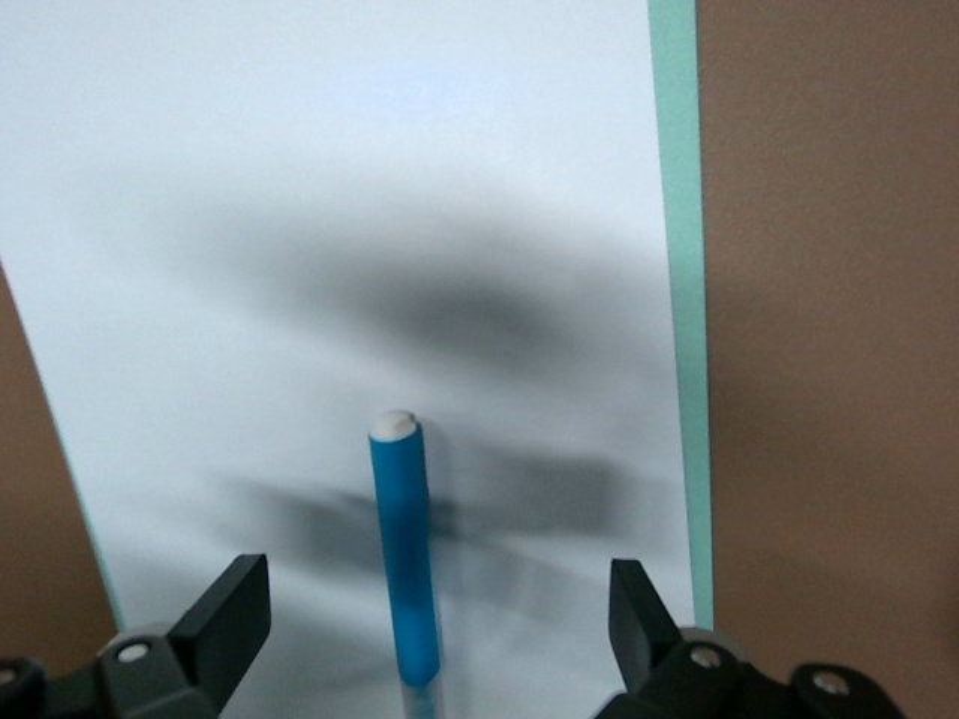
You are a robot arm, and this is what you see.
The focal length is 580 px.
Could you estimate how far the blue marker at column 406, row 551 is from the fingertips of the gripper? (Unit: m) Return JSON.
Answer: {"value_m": 0.034}
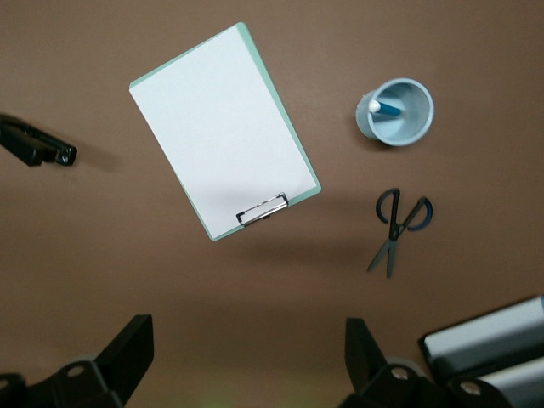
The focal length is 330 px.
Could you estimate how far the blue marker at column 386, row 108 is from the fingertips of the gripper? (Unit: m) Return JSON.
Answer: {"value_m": 0.410}
